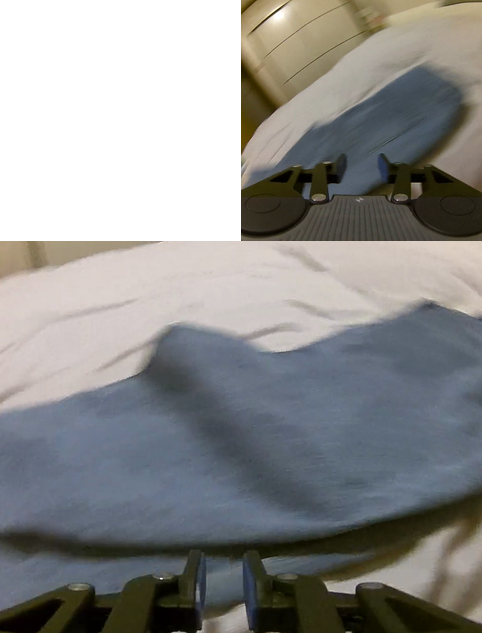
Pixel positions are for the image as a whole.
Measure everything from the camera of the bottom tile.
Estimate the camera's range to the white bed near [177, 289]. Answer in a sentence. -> The white bed near [177, 289] sits about 67.1 centimetres away.
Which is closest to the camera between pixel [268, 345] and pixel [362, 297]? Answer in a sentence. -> That would be pixel [268, 345].
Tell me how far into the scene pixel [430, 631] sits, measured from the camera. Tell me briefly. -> Roughly 7.1 centimetres from the viewpoint.
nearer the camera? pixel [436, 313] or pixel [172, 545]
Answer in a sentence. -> Pixel [172, 545] sits closer.
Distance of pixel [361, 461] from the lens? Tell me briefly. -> 24.3 centimetres, roughly.
